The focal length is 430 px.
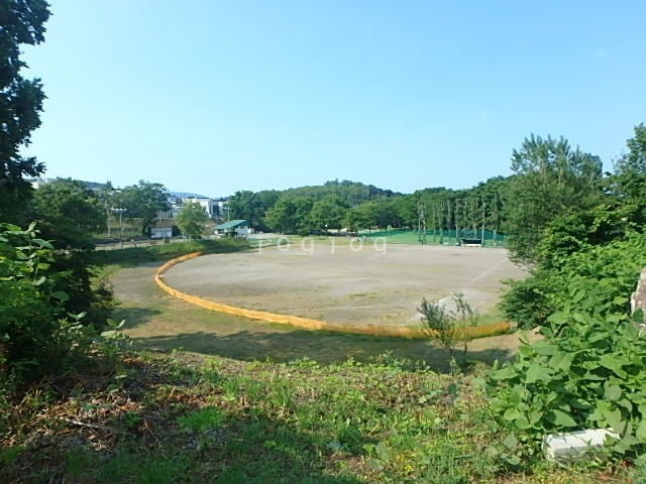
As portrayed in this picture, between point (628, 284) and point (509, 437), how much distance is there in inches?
117

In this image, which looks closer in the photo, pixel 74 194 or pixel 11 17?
pixel 11 17

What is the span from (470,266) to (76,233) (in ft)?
85.8

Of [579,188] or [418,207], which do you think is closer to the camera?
[579,188]

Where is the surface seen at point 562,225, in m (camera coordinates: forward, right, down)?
(9.50, 5.27, -0.37)

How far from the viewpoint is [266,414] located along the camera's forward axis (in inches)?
115

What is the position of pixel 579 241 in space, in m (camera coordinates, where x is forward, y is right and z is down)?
(8.95, 5.32, -0.01)

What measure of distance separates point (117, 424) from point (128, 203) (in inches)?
2512

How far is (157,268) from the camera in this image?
3212 cm

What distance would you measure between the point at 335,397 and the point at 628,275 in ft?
11.5

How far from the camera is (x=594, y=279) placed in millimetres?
4977

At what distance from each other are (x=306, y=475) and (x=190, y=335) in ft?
37.7

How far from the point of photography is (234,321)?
48.7 ft

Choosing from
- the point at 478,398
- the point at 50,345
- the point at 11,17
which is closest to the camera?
the point at 50,345

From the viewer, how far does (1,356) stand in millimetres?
2338

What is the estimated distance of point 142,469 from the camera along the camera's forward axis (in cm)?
216

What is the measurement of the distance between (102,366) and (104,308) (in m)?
8.61

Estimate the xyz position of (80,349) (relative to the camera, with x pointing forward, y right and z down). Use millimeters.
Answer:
(2910, -1634, 724)

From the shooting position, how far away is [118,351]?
342 centimetres

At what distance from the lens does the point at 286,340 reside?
12188 millimetres

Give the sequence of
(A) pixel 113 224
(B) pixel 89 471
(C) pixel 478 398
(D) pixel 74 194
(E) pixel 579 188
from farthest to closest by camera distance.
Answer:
(A) pixel 113 224 > (D) pixel 74 194 > (E) pixel 579 188 > (C) pixel 478 398 > (B) pixel 89 471

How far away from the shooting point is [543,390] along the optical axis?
2.41m

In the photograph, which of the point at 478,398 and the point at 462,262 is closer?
the point at 478,398
